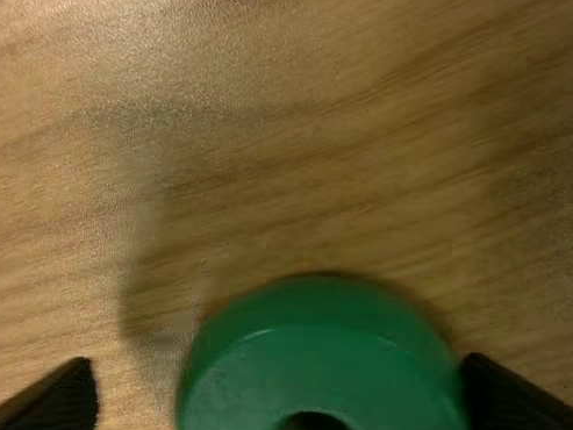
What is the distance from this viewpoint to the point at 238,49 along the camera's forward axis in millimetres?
81

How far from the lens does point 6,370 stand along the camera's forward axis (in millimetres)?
110

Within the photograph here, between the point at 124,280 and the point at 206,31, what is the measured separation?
55 millimetres

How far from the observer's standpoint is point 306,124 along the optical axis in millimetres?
84

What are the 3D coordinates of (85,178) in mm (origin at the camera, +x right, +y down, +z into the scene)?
(-41, -8, 92)

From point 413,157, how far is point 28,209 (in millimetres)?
80

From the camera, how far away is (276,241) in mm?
93

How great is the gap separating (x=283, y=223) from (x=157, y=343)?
0.042 meters

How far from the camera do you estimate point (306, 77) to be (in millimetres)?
82

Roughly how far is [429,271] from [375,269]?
11 millimetres

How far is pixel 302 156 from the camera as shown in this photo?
86 millimetres

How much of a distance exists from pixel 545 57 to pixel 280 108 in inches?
1.79

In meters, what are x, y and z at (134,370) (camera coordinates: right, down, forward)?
(-0.036, 0.037, 0.107)

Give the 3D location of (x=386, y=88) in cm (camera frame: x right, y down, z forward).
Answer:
(1.8, -2.2, 8.1)

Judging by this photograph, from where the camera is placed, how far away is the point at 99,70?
8.4cm

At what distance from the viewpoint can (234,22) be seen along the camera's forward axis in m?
0.080

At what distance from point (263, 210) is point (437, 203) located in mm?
33

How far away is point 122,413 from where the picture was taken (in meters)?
0.111
